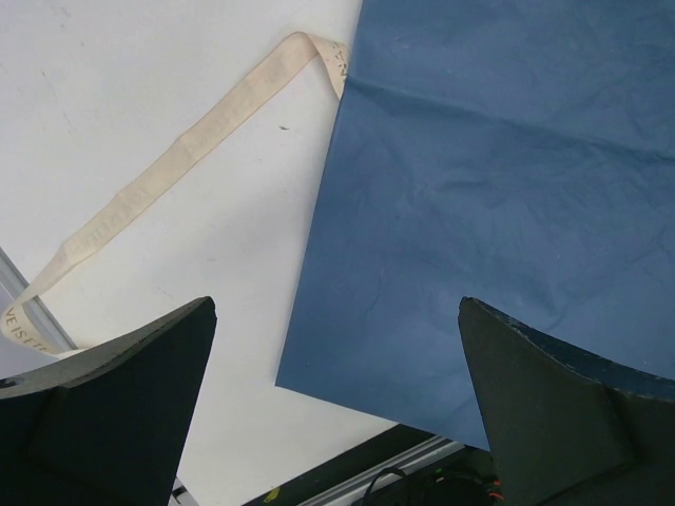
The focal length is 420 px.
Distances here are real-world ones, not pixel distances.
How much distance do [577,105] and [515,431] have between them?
0.902ft

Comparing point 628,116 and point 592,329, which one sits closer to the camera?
point 628,116

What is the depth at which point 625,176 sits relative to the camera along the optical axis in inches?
11.71

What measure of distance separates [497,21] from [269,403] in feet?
1.177

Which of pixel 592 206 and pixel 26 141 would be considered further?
pixel 26 141

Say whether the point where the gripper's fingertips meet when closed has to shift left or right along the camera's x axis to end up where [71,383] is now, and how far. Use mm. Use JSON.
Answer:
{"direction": "left", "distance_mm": 48}

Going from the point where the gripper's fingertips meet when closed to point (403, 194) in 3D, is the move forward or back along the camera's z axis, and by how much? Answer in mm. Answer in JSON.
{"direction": "forward", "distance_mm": 167}

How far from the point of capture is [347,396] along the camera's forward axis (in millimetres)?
360

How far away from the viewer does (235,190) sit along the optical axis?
1.093 feet

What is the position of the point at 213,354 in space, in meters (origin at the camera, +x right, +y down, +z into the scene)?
(-0.120, 0.082, 0.368)

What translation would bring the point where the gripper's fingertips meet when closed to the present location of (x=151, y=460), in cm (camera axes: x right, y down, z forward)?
(-4.6, 3.1, -5.1)

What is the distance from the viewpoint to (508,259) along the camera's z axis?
0.320 meters

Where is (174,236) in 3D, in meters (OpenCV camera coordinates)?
(-0.148, -0.024, 0.348)

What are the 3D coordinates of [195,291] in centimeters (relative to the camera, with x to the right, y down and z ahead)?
(-13.2, 2.4, 35.7)

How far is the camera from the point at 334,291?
0.340 meters

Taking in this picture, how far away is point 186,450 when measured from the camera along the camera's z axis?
395 millimetres

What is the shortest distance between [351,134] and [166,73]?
157mm

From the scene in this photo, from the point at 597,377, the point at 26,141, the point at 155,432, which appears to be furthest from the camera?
the point at 26,141

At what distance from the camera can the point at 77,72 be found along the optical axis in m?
0.324

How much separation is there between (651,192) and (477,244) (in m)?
0.131

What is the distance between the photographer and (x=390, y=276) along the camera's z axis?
332 mm

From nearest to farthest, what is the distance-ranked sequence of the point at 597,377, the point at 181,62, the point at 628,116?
the point at 597,377, the point at 628,116, the point at 181,62

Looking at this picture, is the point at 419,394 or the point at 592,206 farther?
the point at 419,394

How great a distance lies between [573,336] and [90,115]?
1.434 ft

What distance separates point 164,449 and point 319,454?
0.305m

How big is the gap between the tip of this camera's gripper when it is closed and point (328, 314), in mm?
198

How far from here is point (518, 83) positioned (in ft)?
0.953
